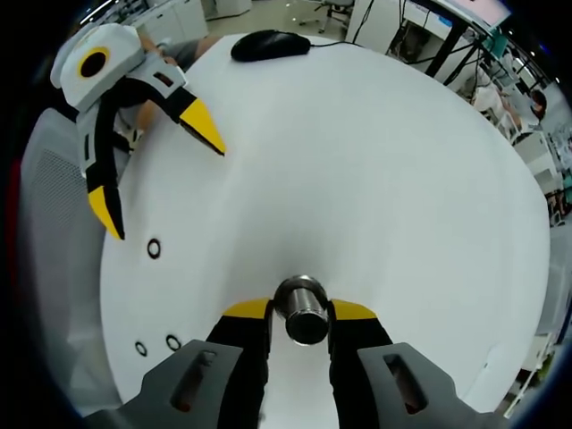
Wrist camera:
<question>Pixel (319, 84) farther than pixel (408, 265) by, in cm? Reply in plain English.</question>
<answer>I'd say 3.7 cm.</answer>
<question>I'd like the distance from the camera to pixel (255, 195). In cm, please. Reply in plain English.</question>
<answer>Roughly 15.0 cm.</answer>
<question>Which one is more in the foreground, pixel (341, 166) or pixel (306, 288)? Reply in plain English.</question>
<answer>Pixel (306, 288), I think.</answer>
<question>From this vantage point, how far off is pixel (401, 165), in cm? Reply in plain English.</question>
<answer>I'd estimate 15.9 cm.</answer>
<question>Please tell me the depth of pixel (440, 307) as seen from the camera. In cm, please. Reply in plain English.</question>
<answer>About 13.3 cm from the camera.</answer>
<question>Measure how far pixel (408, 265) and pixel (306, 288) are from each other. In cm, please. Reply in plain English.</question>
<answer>Roughly 9.5 cm.</answer>
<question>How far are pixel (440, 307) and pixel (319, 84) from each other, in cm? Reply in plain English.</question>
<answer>Approximately 27.7 cm.</answer>
